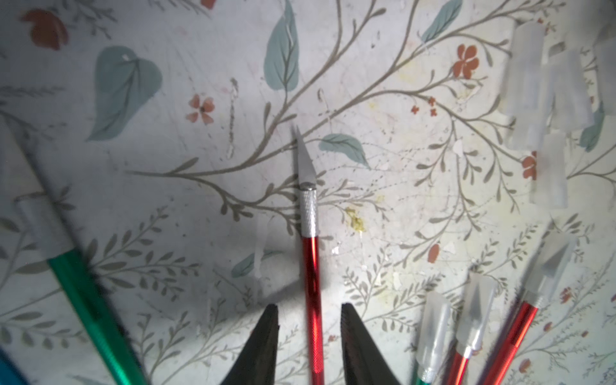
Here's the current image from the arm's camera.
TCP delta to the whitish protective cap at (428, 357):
69mm right, then 46mm down, then 7mm forward.
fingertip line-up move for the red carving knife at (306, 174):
0mm left, then 51mm up.
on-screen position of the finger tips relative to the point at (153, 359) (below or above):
Above.
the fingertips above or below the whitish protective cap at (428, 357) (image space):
Above.
